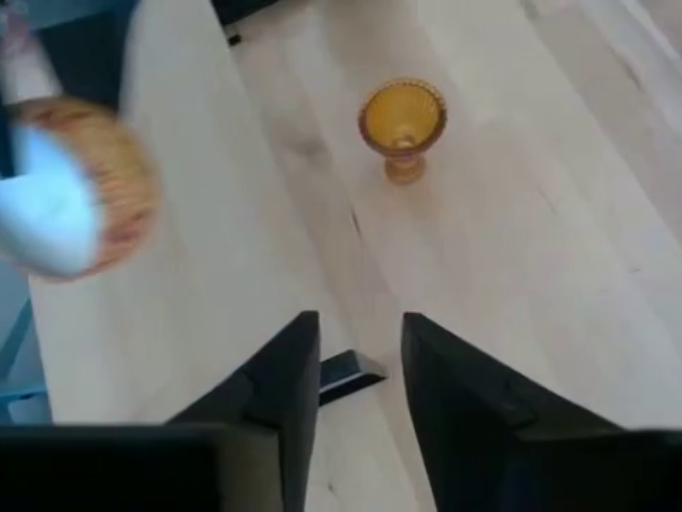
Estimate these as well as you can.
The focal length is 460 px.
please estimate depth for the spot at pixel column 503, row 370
about 7.5 cm
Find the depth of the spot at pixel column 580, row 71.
about 44.4 cm
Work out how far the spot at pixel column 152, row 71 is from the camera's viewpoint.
about 34.4 cm
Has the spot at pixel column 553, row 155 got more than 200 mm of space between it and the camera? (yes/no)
yes
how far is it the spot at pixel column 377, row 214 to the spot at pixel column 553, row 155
about 16.9 cm
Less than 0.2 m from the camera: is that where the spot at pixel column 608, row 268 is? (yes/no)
no
